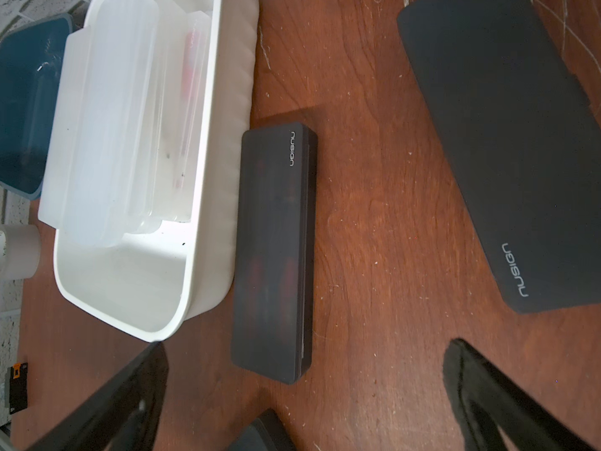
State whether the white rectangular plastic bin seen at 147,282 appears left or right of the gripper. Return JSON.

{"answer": "left"}

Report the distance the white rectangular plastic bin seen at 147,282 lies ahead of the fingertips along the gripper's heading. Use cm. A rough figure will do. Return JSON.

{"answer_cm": 19}

